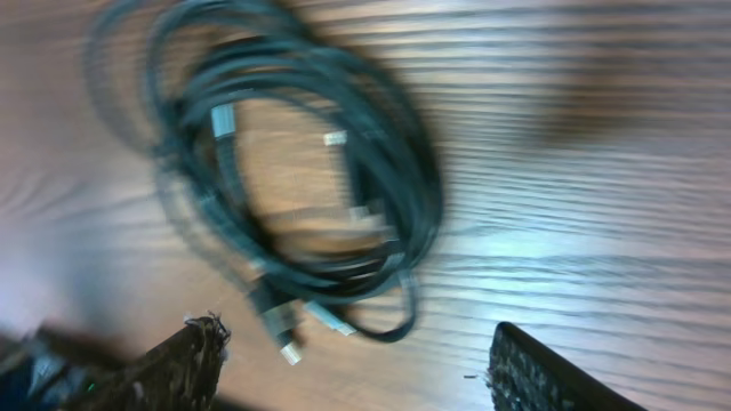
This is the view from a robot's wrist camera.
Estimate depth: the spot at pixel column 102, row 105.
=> about 201mm
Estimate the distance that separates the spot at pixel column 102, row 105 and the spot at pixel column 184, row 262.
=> about 104mm
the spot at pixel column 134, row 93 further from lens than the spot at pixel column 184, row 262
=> no
